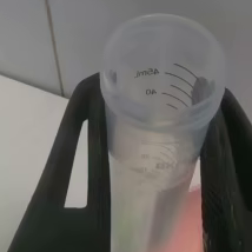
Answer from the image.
Q1. How far apart, point to point, are the spot at <243, 102> and the spot at <58, 111> (cm)? Number only.
A1. 18.7

Q2. What is the distance between the camera and the spot at <124, 39> (cm)? Number only.
A2. 11.4

Q3. How far from the camera would you say the spot at <58, 111> is (cm)? Number only.
A3. 40.1

Q4. Given the spot at <160, 183> and the spot at <243, 102>, return the one closer to the camera.
A4. spot at <160, 183>

Q5. Using depth, how far is the spot at <124, 39> from the spot at <160, 183> (cm)? Number only.
A5. 4.5

Q6. Given the spot at <53, 109> and the spot at <1, 239>, return the one closer to the camera.
A6. spot at <1, 239>

Q7. How far is the spot at <53, 109> to the spot at <1, 239> (cm)? Number only.
A7. 13.9

